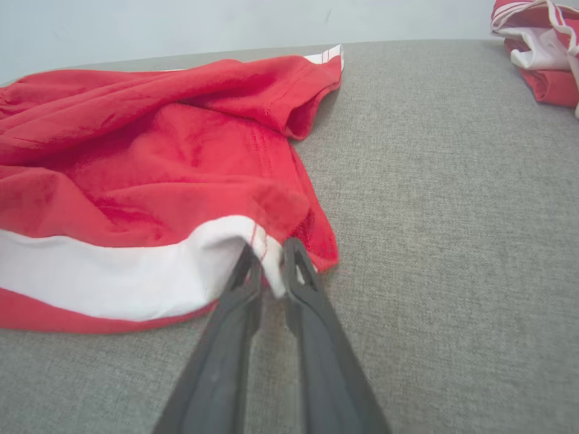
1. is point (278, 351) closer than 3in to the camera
No.
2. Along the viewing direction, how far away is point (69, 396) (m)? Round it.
Close to 0.11m.
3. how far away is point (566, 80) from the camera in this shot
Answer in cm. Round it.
Point (566, 80) sits about 19cm away.
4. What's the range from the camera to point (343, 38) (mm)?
514mm or so.
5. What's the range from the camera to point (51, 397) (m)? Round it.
Approximately 0.11m.
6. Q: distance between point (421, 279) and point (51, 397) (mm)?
About 162mm apart.
